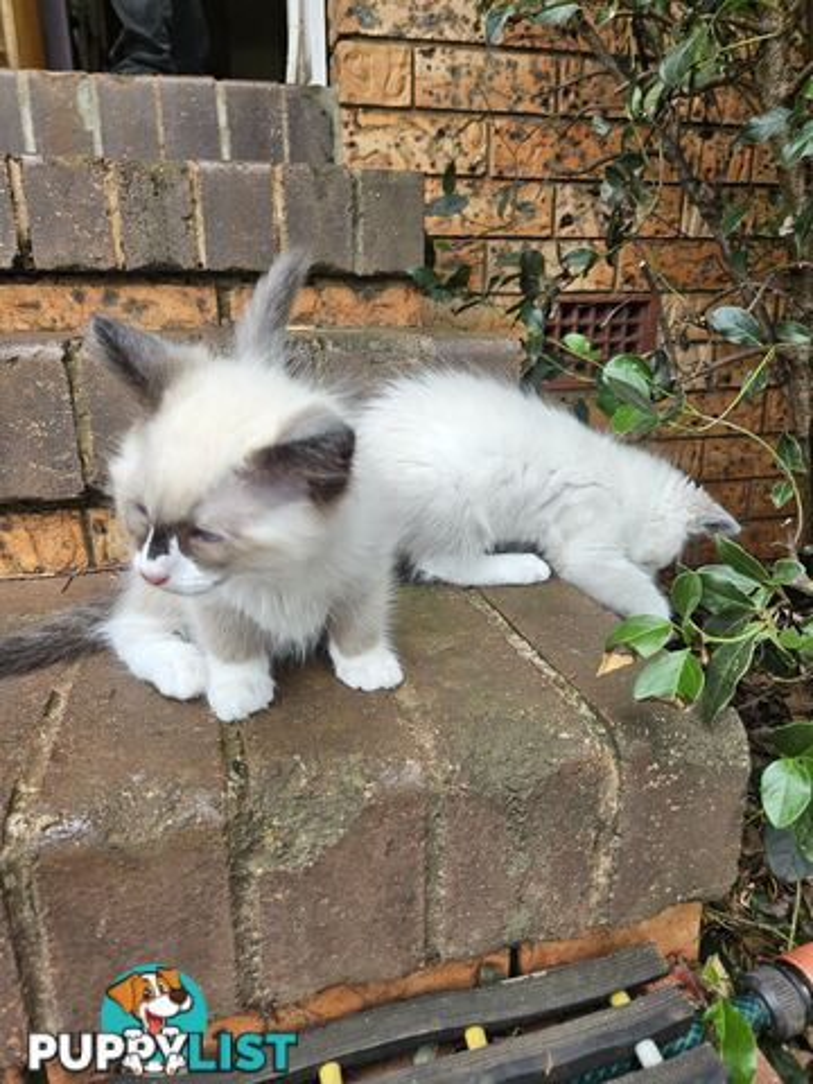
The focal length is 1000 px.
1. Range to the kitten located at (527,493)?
Close to 0.506 m.
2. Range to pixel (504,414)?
Close to 0.498 m.
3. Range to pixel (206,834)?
Close to 0.275 m.
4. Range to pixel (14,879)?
Close to 0.267 m.
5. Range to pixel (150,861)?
Close to 0.273 m.
